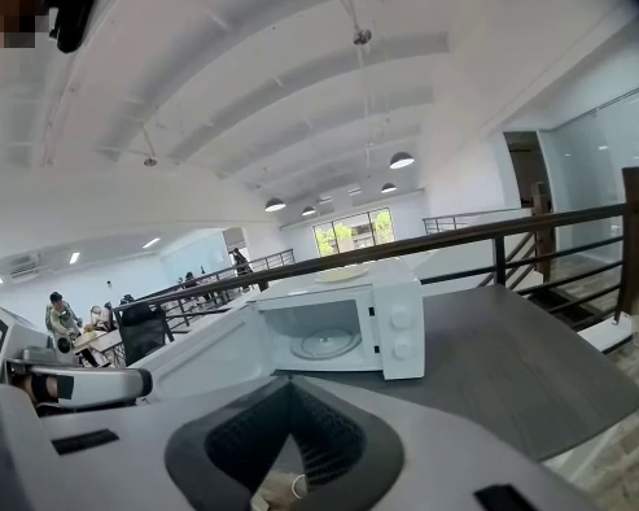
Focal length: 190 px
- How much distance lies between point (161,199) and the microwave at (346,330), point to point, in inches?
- Somewhere around 177.7 in.
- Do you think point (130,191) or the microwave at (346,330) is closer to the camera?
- Closer: the microwave at (346,330)
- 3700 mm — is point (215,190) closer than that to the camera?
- nope
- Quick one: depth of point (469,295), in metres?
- Estimated at 0.800 m.
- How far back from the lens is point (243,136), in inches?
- Depth: 147.7 in.
